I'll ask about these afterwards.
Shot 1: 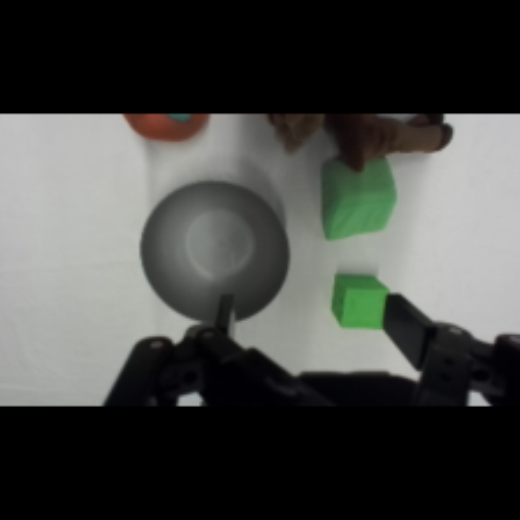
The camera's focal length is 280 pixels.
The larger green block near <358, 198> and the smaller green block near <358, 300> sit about 5 inches from each other.
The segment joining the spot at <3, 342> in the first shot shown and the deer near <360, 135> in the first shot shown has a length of 23 inches.
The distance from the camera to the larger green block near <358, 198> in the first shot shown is 13 inches.
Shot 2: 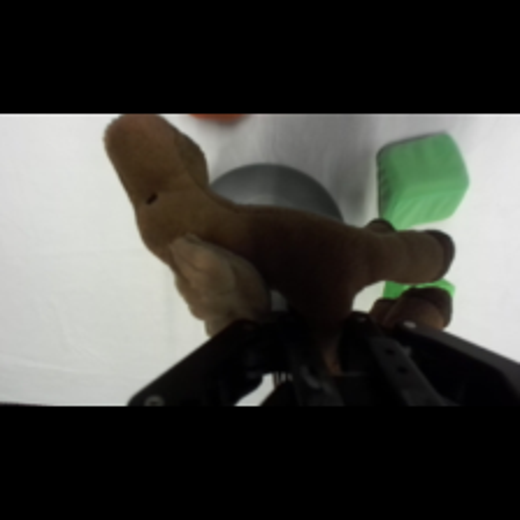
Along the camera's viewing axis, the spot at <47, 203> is 15 inches out.
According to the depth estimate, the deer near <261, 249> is 5 inches from the camera.
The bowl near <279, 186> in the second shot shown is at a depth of 13 inches.
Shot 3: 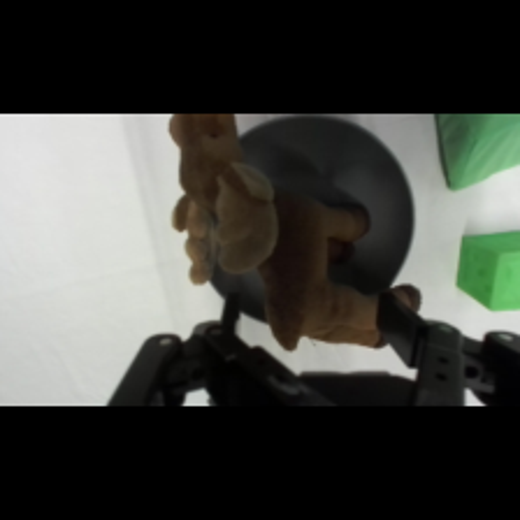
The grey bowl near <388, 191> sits 9 inches from the camera.
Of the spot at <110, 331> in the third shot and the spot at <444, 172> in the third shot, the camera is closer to the spot at <444, 172> in the third shot.
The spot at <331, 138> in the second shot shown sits 13 inches from the camera.
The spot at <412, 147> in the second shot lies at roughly 12 inches from the camera.
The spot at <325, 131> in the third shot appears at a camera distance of 8 inches.
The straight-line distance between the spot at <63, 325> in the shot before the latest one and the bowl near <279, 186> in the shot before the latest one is 15 inches.
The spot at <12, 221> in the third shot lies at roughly 12 inches from the camera.
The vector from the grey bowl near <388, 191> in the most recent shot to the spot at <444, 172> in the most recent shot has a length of 3 inches.
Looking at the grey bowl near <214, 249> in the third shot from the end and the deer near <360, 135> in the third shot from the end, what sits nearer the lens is the deer.
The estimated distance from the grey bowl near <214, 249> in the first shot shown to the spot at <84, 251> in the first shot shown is 7 inches.
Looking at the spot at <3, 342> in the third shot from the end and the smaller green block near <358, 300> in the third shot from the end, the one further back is the spot at <3, 342> in the third shot from the end.
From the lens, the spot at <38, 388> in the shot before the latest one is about 19 inches away.
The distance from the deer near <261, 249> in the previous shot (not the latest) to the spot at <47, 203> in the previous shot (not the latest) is 15 inches.
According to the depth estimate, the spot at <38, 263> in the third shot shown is 12 inches from the camera.
